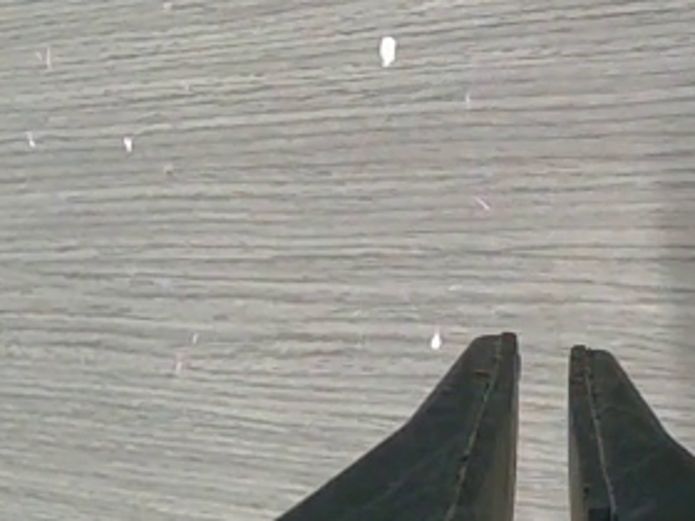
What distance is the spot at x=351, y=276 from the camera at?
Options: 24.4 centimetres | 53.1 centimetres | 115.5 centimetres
24.4 centimetres
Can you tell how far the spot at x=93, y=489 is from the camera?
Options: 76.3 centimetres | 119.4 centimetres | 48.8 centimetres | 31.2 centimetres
31.2 centimetres
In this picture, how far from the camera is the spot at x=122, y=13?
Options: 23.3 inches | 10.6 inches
10.6 inches
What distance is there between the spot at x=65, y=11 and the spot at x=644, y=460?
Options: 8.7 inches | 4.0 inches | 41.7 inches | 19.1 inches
8.7 inches
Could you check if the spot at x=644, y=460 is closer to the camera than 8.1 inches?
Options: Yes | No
Yes
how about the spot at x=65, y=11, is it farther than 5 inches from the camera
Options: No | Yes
Yes
